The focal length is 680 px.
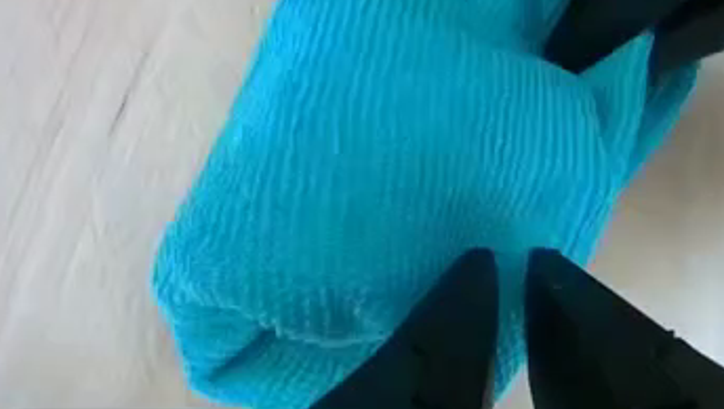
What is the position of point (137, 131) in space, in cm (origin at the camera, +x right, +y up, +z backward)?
(-4.3, 1.4, -13.8)

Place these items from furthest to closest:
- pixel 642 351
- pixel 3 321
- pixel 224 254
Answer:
pixel 3 321, pixel 224 254, pixel 642 351

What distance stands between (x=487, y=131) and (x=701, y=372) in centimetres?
5.6

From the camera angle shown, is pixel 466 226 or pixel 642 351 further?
pixel 466 226

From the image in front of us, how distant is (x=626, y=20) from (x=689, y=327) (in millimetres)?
75

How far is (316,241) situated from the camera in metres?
0.105

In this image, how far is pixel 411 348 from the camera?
0.073m

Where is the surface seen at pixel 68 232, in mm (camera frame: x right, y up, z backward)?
(-53, -5, -133)

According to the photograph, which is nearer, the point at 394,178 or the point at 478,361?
the point at 478,361

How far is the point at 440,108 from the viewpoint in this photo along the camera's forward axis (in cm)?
11.0

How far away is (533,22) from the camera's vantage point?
0.125m

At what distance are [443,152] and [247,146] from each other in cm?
3.1

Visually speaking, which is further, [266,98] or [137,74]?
[137,74]

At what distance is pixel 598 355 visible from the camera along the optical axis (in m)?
0.070

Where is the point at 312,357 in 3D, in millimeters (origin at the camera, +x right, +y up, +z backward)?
(-8, -25, -115)

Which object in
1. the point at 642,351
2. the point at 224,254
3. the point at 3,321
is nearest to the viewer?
the point at 642,351

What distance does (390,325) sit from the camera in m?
0.105

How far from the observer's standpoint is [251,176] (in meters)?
0.108

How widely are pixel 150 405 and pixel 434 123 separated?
0.072 metres

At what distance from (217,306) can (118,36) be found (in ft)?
0.211

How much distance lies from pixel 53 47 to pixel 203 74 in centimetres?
2.8

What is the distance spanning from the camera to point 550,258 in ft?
0.326

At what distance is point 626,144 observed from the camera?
11.8 cm
